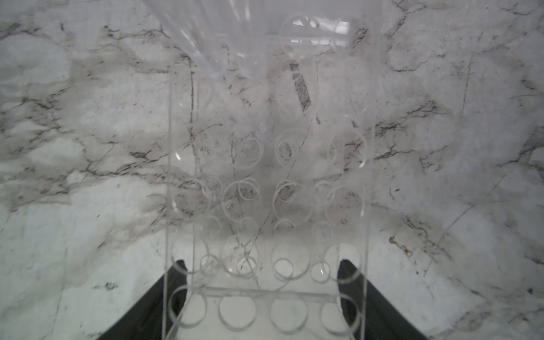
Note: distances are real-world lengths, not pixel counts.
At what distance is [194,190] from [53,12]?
21.5cm

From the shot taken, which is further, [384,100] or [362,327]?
[384,100]

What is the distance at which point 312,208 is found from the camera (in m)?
0.147

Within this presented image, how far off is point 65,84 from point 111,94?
43mm

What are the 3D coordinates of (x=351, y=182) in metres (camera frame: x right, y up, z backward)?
(0.070, -0.014, -0.151)

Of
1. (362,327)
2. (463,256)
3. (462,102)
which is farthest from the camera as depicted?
(462,102)

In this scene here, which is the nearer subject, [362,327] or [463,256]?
[362,327]

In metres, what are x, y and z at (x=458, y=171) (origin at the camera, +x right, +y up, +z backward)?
(0.156, -0.006, -0.152)

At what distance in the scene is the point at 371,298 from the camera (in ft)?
0.223

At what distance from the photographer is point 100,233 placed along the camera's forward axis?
5.71 inches

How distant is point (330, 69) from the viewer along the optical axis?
16.8cm

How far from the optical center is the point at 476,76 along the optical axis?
6.57 inches

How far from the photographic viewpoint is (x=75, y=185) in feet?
0.498

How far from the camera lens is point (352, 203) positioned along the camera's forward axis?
148mm

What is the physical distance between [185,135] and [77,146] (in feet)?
0.293

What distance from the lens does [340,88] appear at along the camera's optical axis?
6.49 inches

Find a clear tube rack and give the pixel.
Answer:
[265,176]

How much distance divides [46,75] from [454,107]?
35.7 cm
